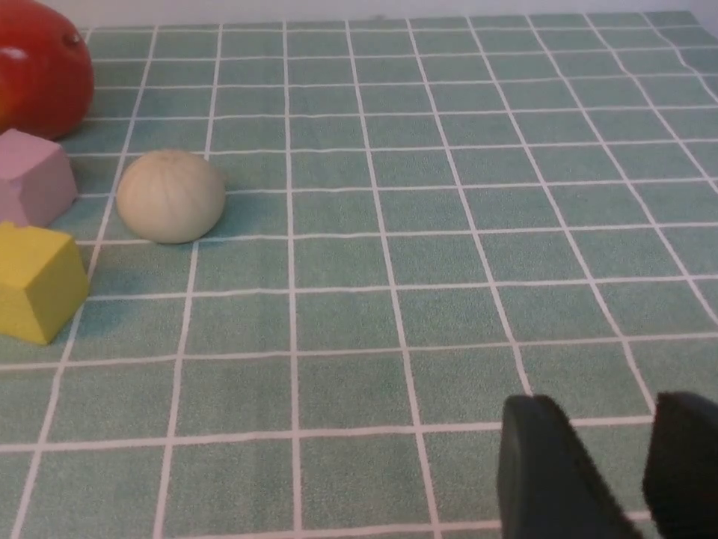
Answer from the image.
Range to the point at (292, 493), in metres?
The point at (292, 493) sits about 0.242 metres away.
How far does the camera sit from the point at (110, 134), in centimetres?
I'd estimate 41.9 centimetres.
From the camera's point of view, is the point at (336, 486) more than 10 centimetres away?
Yep
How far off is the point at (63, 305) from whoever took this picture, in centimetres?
Roughly 29.3 centimetres from the viewpoint.
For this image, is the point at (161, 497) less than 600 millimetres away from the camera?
Yep
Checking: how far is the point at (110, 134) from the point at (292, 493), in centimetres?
I get 27.5 centimetres.
